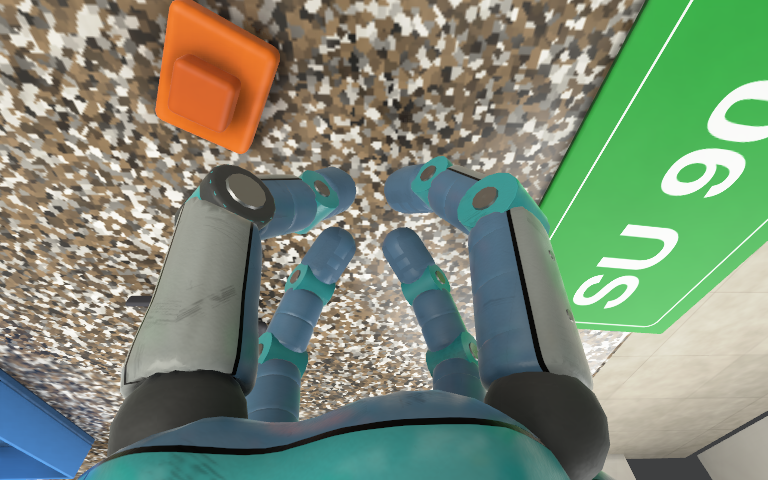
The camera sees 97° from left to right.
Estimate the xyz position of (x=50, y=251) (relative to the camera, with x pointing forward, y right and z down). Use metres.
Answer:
(0.212, -0.208, 0.007)

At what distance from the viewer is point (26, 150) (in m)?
0.169

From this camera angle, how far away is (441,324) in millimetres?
115

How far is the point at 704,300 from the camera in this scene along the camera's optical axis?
4.883 feet

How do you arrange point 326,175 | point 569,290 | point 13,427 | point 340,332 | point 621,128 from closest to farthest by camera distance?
1. point 326,175
2. point 621,128
3. point 569,290
4. point 340,332
5. point 13,427

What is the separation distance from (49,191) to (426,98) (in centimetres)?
20.7

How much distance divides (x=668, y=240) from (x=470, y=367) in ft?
0.635

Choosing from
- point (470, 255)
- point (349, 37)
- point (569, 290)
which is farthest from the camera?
point (569, 290)

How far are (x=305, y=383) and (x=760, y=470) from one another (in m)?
3.702

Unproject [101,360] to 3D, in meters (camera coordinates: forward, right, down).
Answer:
(0.293, -0.243, 0.104)

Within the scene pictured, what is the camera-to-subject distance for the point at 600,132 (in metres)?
0.167

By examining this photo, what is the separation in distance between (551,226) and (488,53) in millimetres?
109

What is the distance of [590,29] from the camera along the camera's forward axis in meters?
0.142

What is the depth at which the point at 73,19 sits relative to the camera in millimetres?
135

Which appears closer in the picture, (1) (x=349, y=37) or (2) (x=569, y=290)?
(1) (x=349, y=37)

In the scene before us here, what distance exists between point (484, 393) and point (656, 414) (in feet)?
9.923

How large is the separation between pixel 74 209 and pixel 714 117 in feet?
1.111

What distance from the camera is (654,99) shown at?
15.8 centimetres

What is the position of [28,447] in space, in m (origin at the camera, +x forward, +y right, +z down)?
(0.319, -0.334, 0.195)

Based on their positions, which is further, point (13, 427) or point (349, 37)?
point (13, 427)

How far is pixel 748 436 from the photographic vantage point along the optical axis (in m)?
2.453

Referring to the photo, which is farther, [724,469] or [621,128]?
[724,469]

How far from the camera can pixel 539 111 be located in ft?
0.537
